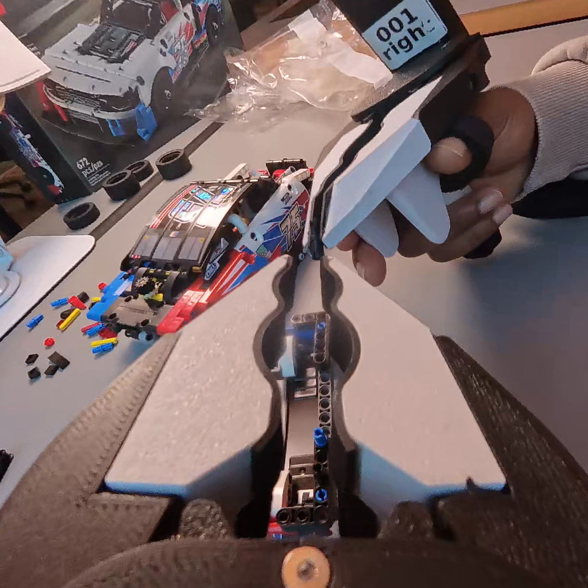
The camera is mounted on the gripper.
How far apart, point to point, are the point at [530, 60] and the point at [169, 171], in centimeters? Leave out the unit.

47.0

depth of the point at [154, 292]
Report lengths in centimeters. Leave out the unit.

28.2

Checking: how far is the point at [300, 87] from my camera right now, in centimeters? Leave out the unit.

52.6

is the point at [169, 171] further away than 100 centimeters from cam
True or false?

false

